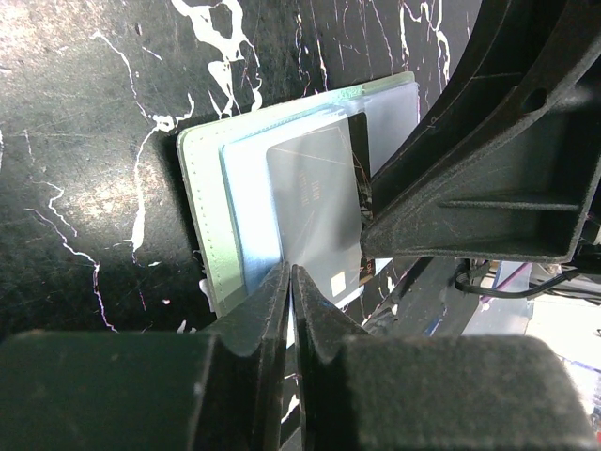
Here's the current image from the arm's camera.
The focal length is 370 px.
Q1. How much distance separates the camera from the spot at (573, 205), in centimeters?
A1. Approx. 13.4 cm.

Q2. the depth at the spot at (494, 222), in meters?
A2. Approx. 0.150 m.

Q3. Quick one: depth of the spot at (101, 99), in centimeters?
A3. Approx. 9.7 cm.

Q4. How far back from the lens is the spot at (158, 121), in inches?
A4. Approx. 4.3 in.

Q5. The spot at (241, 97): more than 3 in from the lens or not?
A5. Yes.

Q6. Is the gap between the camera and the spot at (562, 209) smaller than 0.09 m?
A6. No.

